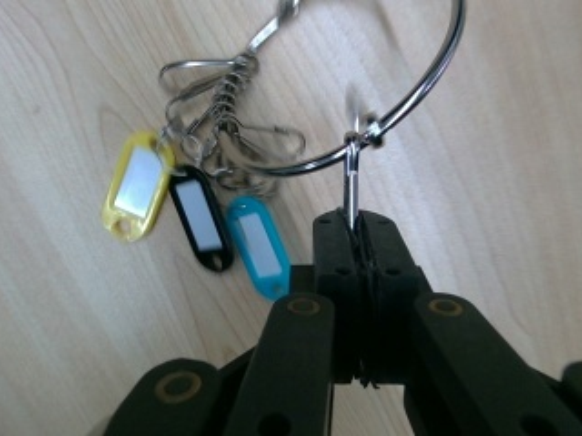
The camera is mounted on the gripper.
(1) Looking at this photo, what's the depth of pixel (353, 246), in inches? A rough figure will do. Return JSON.
Solution: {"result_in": 4}
(2) From the camera's point of view, is pixel (417, 220) more than 13 inches away? Return JSON.
Solution: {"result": false}
(3) In this picture, how far from the camera is pixel (273, 133), in inches? A rough figure will do. Return JSON.
Solution: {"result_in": 6}
(4) How far does pixel (526, 253) lie from the point of view of this shot, in inches? A rough figure will do. Return JSON.
Solution: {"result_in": 7}
